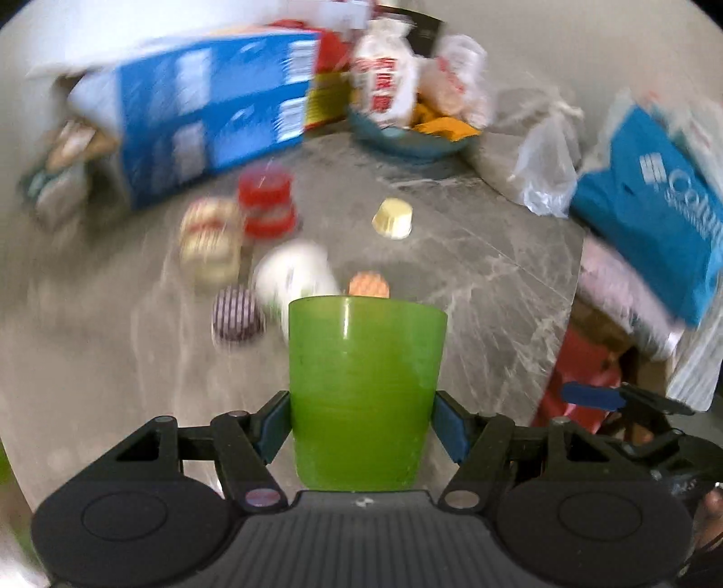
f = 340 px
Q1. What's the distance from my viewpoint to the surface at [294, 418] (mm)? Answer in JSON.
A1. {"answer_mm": 137}

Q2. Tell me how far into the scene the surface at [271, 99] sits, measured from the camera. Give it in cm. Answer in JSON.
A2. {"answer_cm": 41.1}

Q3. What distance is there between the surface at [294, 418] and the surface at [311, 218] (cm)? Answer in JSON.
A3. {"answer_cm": 31.5}

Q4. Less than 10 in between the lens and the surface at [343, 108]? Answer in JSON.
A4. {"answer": false}

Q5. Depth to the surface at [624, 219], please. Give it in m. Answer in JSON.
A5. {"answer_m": 0.442}

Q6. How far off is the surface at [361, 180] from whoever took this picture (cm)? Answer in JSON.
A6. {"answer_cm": 47.3}

